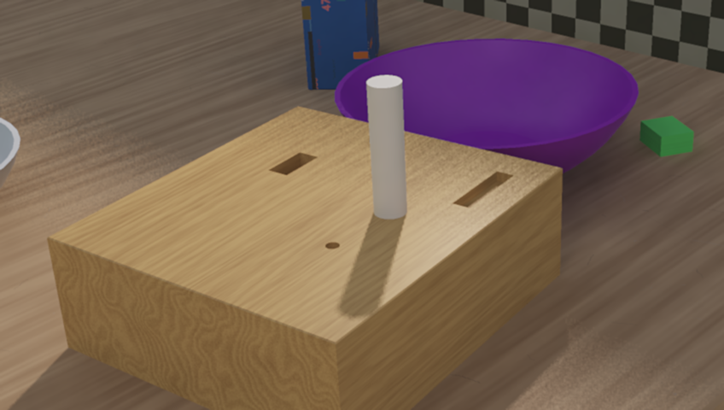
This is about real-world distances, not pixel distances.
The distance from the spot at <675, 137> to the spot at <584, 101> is 54 millimeters.
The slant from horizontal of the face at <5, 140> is 64°.
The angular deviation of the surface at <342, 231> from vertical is 90°.
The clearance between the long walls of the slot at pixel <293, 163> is 11 millimeters.
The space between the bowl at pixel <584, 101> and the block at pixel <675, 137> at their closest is 25 millimeters.
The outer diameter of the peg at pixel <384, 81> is 14 millimeters.
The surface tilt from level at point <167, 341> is 90°.
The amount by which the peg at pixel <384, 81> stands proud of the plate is 56 millimeters.
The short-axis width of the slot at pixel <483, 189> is 8 millimeters.
